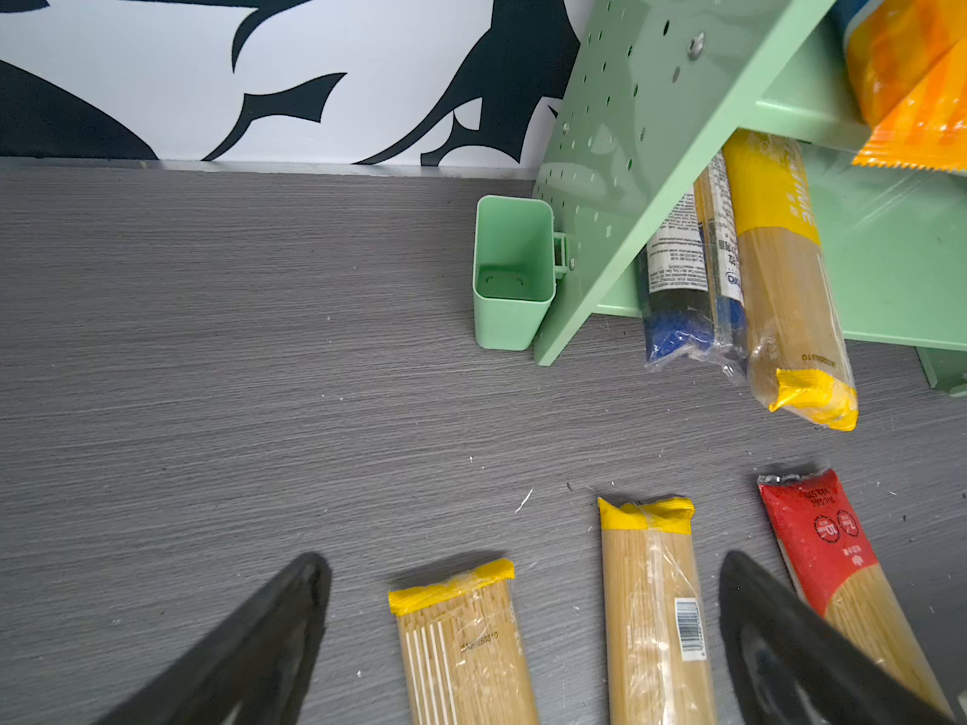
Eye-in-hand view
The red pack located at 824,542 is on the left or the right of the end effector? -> It's right for the red pack located at 824,542.
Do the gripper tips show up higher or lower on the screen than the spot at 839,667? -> In the camera image, the gripper tips appear higher than the spot at 839,667.
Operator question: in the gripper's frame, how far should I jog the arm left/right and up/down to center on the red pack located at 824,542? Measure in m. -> Aligning the claw with the red pack located at 824,542 in the tool frame takes 0.265m right and 0.209m down.
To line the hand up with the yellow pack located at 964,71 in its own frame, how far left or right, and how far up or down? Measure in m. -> The sideways and vertical offset from the gripper's axis to the yellow pack located at 964,71 is 0.149m right and 0.104m up.
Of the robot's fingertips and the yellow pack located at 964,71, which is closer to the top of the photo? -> The yellow pack located at 964,71 is closer to the top edge than the robot's fingertips.
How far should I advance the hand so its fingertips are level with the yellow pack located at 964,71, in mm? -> 93mm or so.
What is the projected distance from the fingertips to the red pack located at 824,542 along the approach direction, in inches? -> Still 6.9in.
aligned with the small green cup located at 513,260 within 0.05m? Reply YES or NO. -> YES
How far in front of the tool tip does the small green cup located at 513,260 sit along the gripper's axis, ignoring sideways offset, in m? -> 0.333m or so.
